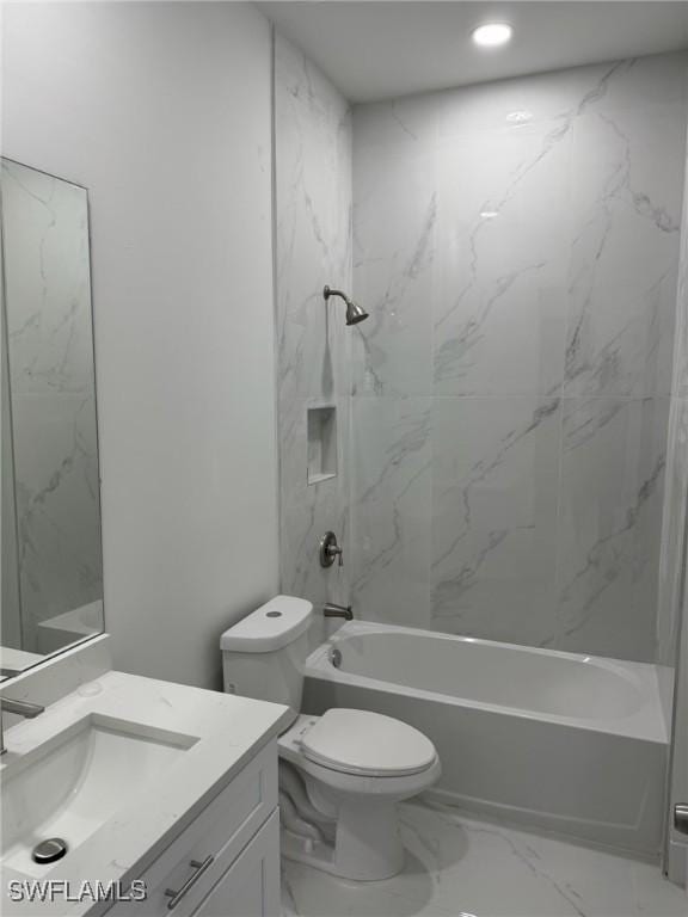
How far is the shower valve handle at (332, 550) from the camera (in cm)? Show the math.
Edge pixels: (328, 531), (330, 568)
Actual span ≈ 16.4 cm
Apparent span = √((330 - 328)² + (568 - 531)²) = 37 px
Focal length ≈ 660 px
Distance = focal length · actual span / apparent span = 660 · 16.4 / 37 = 292.5 cm
